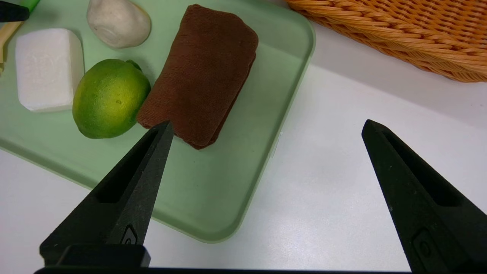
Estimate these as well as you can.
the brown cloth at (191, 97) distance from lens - 23 cm.
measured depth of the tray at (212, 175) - 27 cm.
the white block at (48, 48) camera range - 27 cm.
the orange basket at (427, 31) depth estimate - 19 cm.
